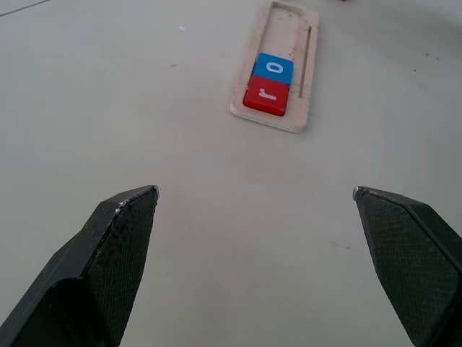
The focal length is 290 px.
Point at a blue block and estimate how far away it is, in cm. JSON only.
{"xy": [273, 68], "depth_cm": 23.6}
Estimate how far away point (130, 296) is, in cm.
7.4
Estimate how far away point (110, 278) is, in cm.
6.4
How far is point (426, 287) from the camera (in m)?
0.065
